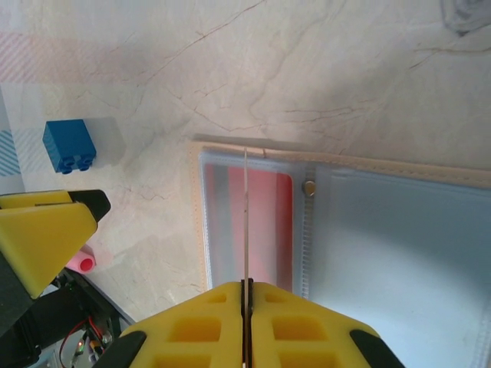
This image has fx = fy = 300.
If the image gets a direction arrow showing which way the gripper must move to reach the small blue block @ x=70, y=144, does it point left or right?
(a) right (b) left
(b)
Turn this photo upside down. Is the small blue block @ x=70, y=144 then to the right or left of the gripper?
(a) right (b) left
(a)
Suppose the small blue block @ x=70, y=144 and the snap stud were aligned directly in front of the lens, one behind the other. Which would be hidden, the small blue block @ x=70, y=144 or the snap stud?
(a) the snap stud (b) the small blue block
(b)
